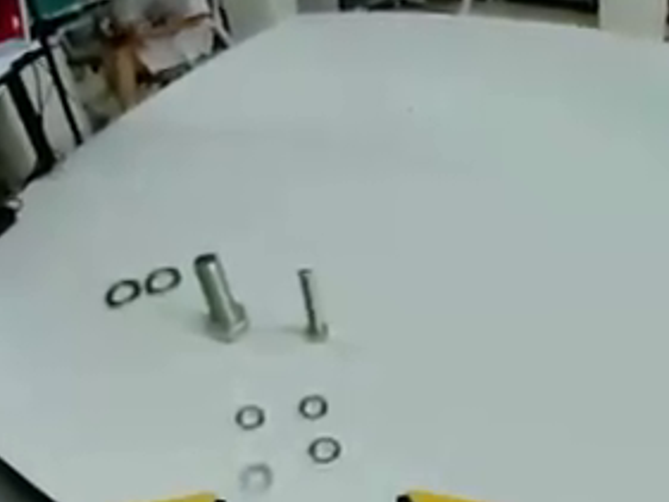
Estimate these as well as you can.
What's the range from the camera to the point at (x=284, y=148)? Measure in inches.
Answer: 23.5 inches
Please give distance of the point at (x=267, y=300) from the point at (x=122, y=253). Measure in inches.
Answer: 7.1 inches
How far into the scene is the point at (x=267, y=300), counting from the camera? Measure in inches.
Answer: 15.5 inches
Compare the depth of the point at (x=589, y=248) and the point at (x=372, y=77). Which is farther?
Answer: The point at (x=372, y=77)
